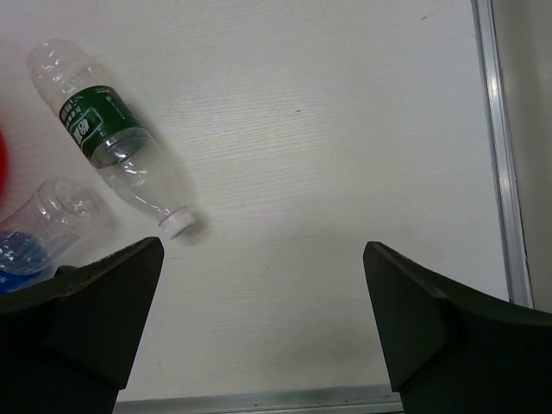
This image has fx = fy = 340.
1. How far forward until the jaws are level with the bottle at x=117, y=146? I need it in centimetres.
16.6 cm
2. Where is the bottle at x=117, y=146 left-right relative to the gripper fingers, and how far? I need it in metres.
left by 0.145 m
